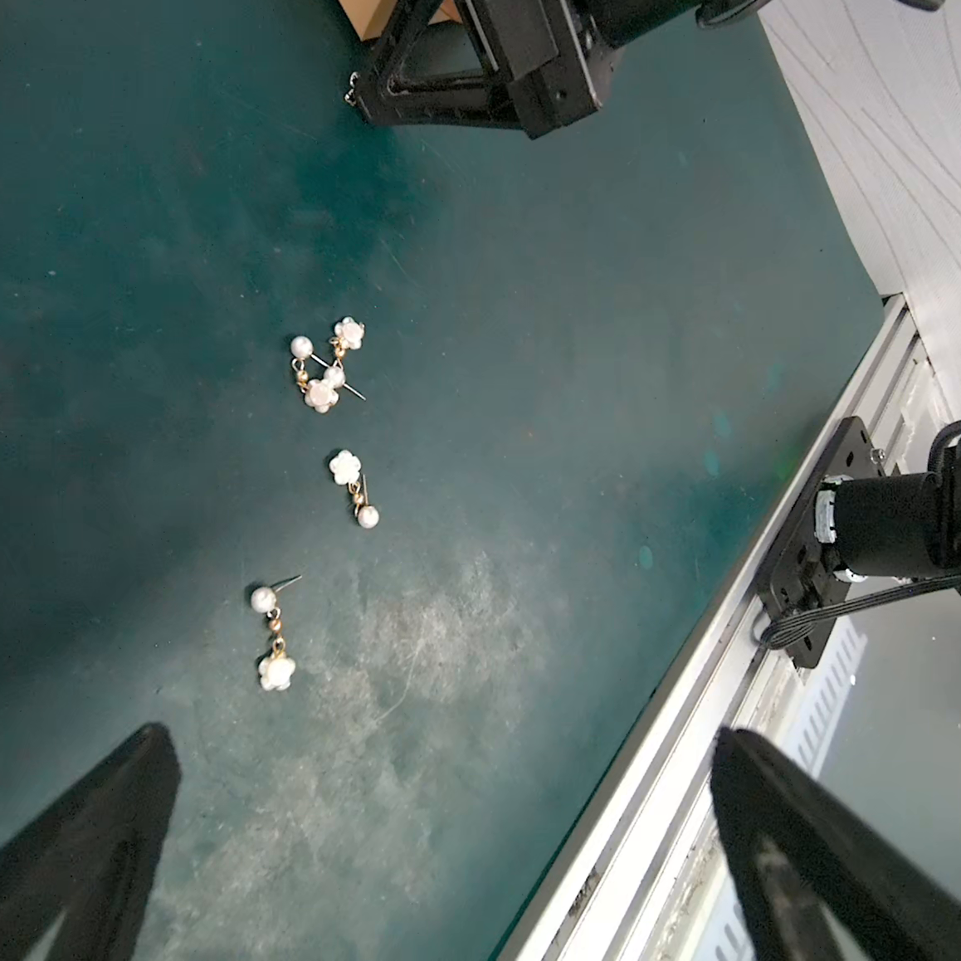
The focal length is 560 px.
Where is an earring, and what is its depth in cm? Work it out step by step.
Pixel: (347, 465)
Edges: (339, 452), (371, 528)
Size in pixels = √((371 - 339)² + (528 - 452)²) = 82 px
Real size ≈ 2.9 cm
Distance from the camera = focal length × real size / size in pixels = 560 × 2.9 / 82 = 19.8 cm
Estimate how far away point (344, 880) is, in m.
0.19
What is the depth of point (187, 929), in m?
0.17
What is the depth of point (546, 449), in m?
0.27
